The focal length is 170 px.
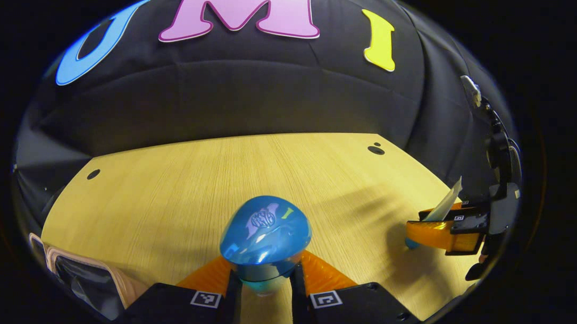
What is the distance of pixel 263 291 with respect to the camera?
10.2cm

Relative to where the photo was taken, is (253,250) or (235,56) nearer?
(253,250)

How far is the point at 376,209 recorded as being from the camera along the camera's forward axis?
10.06 inches

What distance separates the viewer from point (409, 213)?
0.811ft

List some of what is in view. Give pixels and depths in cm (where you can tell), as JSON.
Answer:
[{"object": "wooden table", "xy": [193, 184], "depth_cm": 26.9}, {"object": "glossy blue cap", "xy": [265, 231], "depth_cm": 8.0}, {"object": "pink-rimmed suitcase", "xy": [87, 276]}]

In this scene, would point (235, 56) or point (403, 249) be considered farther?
point (235, 56)

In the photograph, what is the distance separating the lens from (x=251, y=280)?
83 mm

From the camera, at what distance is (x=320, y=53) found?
1.142 ft

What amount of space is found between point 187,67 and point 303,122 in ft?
1.148

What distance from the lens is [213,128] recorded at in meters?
0.415

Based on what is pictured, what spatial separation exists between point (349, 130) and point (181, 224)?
54.7cm

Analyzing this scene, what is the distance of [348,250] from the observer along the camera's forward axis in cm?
18.3

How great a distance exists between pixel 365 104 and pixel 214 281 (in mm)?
586

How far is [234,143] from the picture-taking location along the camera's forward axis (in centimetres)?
41.9

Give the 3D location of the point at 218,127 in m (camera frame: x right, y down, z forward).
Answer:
(-0.179, -0.107, 0.418)

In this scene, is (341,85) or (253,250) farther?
(341,85)

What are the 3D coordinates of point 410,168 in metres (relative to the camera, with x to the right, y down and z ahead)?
(0.352, 0.010, 0.403)

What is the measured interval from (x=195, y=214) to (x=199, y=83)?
0.321m
